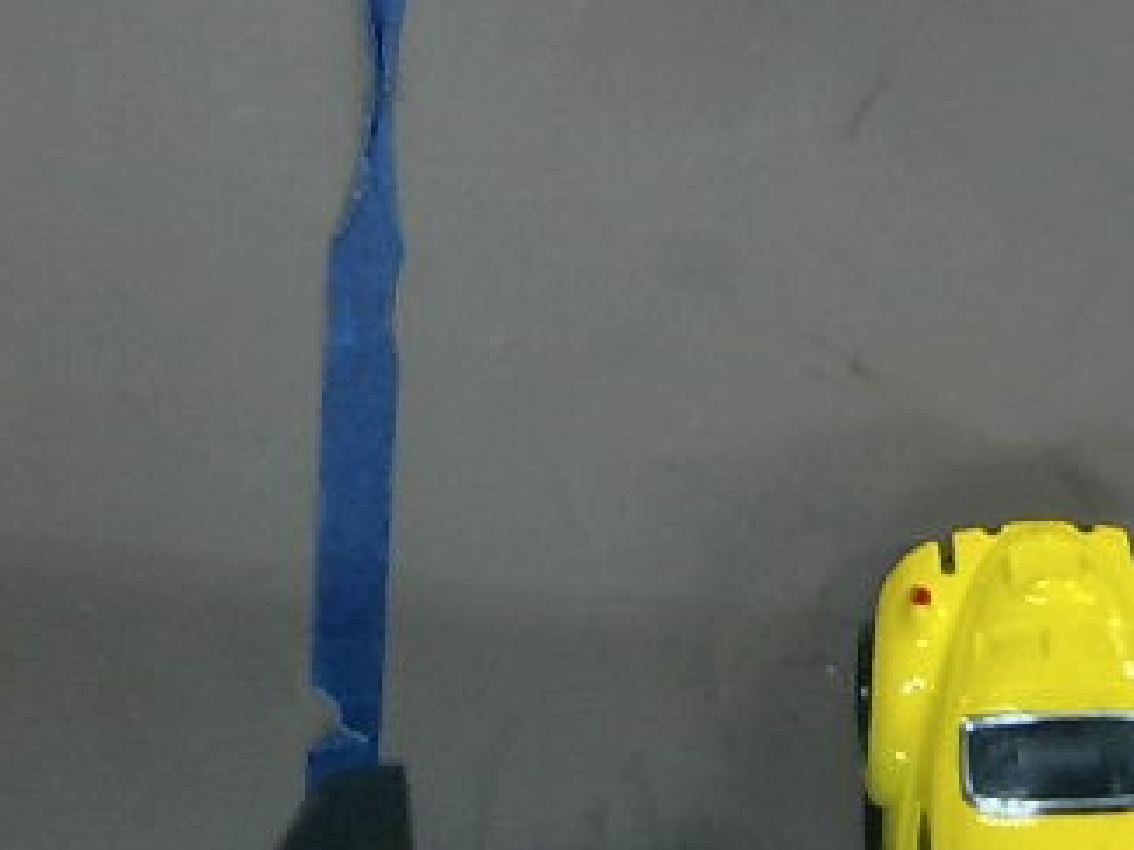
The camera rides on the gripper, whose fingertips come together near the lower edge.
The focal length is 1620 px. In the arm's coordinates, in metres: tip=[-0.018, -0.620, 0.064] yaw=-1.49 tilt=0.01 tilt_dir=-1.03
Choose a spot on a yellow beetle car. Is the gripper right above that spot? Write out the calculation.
Yellow beetle car: at (1044, 694)
Spot straight below the gripper: (872, 656)
Offset right in the picture ≈ 0.020 m
Offset up in the picture ≈ -0.002 m
Picture right, in the arm's axes = (cos(yaw), sin(yaw)) = (cos(-1.49), sin(-1.49)) = (0.081, -0.997)
Picture up, in the arm's axes = (-sin(yaw), cos(yaw)) = (0.997, 0.081)
Move = offset right · picture right + offset up · picture up = 0.020 · (0.081, -0.997) + (-0.002) · (0.997, 0.081) = (0.000, -0.020) m
New position = tip + move = (-0.018, -0.620) + (0.000, -0.020) = (-0.018, -0.640) m
Length of the move = √(0.000² + (-0.020)²) = 0.02000 m
Lined up (within 0.02 m)? 0.02000 ≥ 0.02, so no
